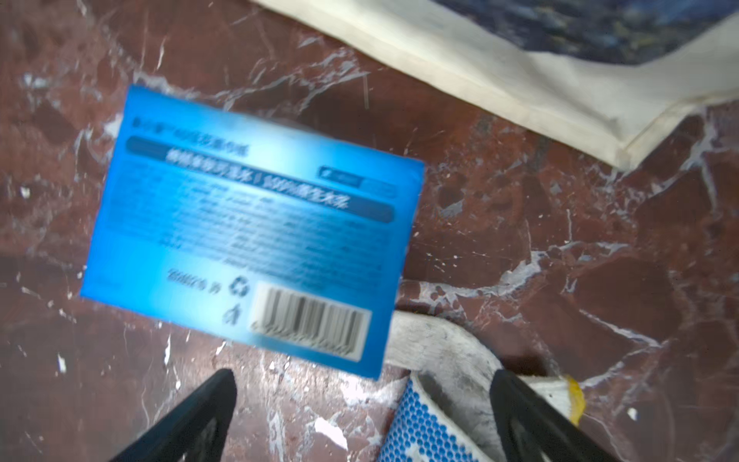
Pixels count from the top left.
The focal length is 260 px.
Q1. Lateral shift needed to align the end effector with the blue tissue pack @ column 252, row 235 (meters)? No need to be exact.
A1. 0.05 meters left

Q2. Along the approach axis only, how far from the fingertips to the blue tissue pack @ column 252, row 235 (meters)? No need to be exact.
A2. About 0.03 meters

